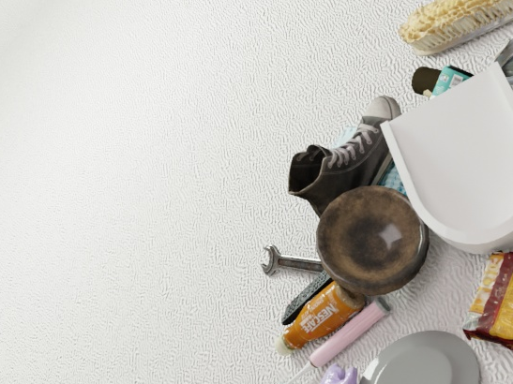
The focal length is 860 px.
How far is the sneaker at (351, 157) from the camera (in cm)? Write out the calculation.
Edges: (288, 191), (401, 112)
Real size across the line of sight ≈ 21.2 cm
Size in pixels = √((401 - 288)² + (191 - 112)²) = 138 px
Depth = focal length · real size / size in pixels = 860 · 21.2 / 138 = 132.1 cm
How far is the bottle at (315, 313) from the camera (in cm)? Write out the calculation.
Edges: (280, 353), (350, 293)
Real size across the line of sight ≈ 13.9 cm
Size in pixels = √((350 - 280)² + (353 - 293)²) = 92 px
Depth = focal length · real size / size in pixels = 860 · 13.9 / 92 = 129.9 cm
